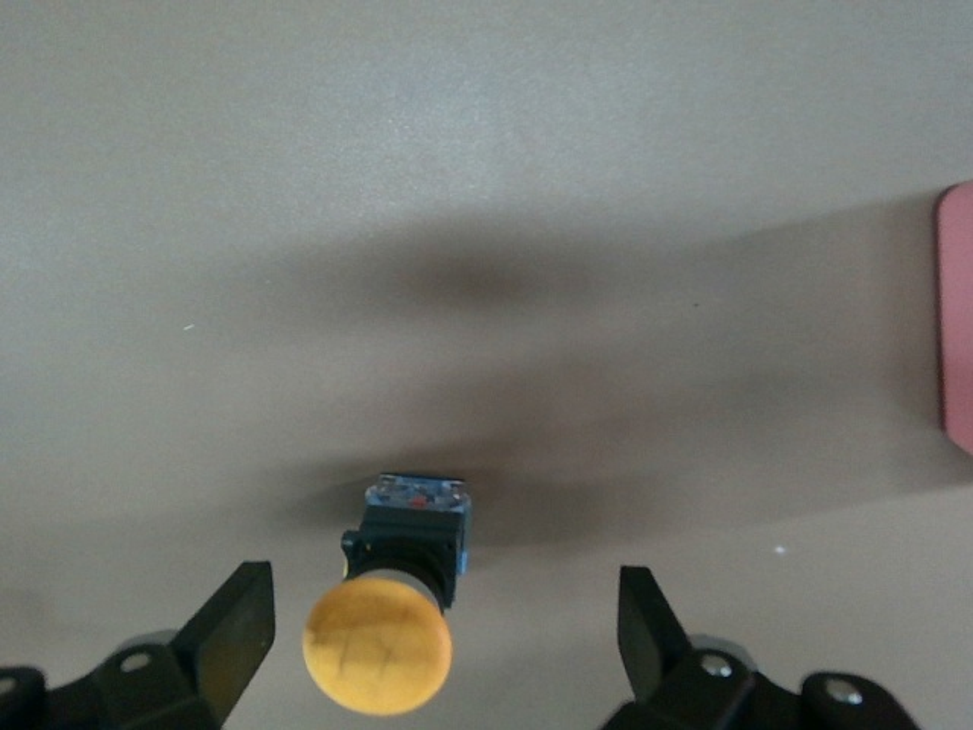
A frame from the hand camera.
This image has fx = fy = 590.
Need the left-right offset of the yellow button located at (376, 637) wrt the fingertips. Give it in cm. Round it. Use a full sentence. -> I need to move sideways to line up with the yellow button located at (376, 637), and the move is 2 centimetres to the left.
